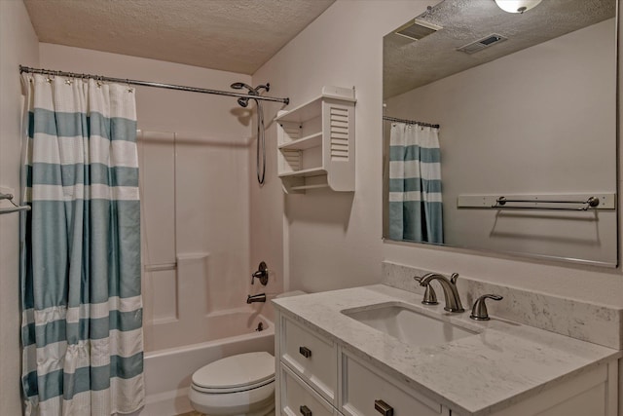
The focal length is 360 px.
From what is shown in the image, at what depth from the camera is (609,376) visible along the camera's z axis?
0.88m

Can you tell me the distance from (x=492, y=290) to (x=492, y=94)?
660mm

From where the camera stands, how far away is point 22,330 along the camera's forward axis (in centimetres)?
179

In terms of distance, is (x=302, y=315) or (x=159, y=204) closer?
(x=302, y=315)

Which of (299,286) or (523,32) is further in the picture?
(299,286)

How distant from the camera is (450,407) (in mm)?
686

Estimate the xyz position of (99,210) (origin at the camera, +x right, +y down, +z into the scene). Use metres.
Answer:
(-1.14, 0.02, 1.93)

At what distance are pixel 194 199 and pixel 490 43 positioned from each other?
2417mm

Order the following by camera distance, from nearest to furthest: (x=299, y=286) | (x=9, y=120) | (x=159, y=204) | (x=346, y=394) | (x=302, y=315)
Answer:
1. (x=346, y=394)
2. (x=302, y=315)
3. (x=9, y=120)
4. (x=299, y=286)
5. (x=159, y=204)

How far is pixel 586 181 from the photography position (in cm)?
97

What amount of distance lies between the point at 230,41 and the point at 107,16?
0.73 meters

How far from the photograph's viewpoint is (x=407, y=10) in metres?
1.49

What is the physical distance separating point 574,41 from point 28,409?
2.73 meters

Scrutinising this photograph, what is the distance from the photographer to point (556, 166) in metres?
1.03

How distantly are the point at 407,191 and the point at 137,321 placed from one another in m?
1.64

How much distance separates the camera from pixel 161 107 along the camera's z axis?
2.84 metres

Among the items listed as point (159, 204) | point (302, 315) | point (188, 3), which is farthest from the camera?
point (159, 204)

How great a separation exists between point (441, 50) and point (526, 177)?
625 millimetres

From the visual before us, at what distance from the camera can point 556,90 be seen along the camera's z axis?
103 cm

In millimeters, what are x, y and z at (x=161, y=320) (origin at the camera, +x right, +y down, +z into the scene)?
(-1178, 877, 2803)

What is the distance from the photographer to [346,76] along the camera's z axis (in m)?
1.88

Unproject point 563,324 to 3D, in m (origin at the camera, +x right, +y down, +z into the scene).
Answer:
(0.69, 0.32, 0.98)

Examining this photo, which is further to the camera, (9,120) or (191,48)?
(191,48)
